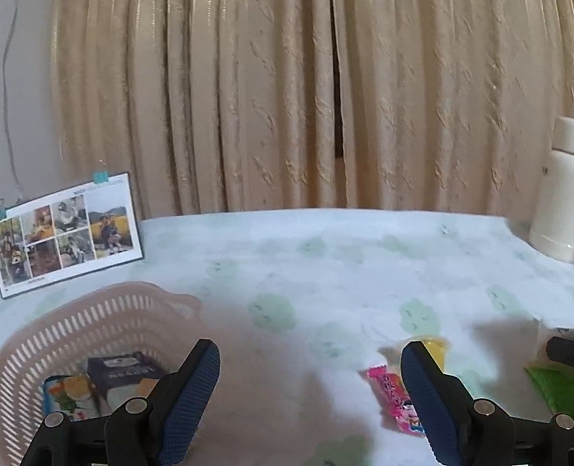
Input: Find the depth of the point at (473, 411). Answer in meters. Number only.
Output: 0.060
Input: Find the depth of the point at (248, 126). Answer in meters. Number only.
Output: 0.917
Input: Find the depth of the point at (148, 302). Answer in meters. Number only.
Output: 0.230
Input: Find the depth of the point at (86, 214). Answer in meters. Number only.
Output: 0.417
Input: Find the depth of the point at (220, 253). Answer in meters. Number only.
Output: 0.456
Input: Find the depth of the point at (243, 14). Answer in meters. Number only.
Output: 0.758
